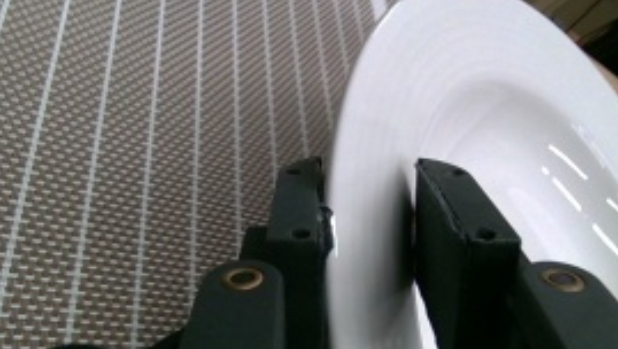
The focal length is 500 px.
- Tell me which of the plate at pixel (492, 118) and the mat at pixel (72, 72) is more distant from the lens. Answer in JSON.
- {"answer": "plate"}
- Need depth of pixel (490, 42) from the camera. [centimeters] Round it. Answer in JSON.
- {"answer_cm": 15}
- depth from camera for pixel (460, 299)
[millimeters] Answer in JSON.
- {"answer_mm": 73}
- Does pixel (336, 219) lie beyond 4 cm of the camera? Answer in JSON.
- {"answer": true}
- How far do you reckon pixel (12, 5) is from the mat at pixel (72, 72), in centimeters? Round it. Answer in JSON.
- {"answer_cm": 2}
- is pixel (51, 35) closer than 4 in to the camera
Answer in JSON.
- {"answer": false}
